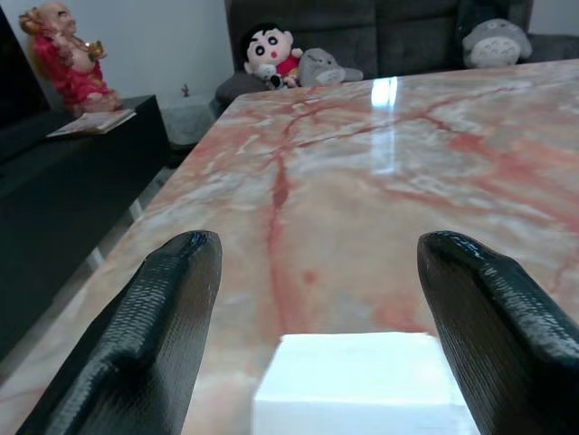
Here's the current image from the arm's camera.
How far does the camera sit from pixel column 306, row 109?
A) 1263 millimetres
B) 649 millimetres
B
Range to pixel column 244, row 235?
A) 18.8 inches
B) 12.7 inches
B
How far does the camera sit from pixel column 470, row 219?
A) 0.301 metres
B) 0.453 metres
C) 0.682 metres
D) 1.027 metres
A
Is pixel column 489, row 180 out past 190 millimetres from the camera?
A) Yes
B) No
A
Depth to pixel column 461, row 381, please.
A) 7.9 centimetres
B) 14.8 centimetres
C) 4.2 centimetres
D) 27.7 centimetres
A
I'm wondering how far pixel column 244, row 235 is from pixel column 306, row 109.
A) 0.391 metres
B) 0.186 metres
A
